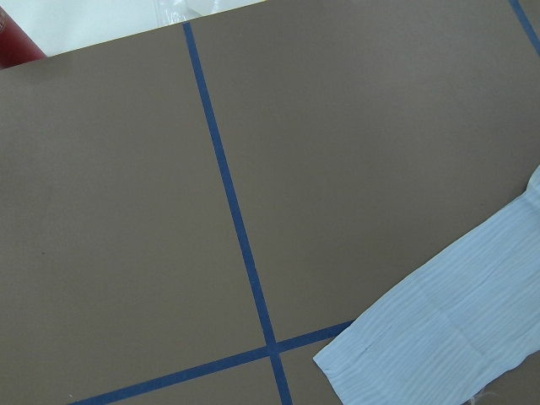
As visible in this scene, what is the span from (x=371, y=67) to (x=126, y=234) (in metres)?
0.339

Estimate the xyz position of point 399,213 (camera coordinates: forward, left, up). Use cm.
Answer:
(41.9, -13.8, -1.0)

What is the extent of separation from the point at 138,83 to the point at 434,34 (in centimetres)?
36.0

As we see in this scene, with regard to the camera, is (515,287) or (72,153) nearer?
(515,287)

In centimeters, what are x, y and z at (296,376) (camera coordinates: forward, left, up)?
(38.2, -2.6, -16.8)

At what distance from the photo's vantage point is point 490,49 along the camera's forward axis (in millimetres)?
466

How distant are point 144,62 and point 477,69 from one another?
39.5 centimetres

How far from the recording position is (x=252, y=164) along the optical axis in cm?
43.8

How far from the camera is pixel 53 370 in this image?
388mm

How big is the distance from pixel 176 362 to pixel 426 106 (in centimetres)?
38.6

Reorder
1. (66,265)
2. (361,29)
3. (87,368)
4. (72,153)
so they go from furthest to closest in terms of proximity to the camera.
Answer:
(361,29) > (72,153) > (66,265) > (87,368)

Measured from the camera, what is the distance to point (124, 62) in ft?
1.554

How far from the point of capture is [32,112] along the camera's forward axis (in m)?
0.461

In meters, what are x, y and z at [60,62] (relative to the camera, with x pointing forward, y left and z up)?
(0.476, 0.256, 0.173)

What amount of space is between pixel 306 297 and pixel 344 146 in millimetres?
171

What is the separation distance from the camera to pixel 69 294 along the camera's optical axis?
40.7 cm

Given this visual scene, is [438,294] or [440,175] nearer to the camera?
[438,294]

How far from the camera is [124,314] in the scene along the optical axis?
40.0cm

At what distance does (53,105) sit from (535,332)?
0.577m

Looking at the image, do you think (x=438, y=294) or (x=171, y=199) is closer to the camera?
(x=438, y=294)

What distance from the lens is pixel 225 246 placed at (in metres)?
0.415

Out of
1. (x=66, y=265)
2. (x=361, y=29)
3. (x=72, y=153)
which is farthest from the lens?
(x=361, y=29)

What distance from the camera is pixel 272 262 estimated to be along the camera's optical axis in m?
0.410
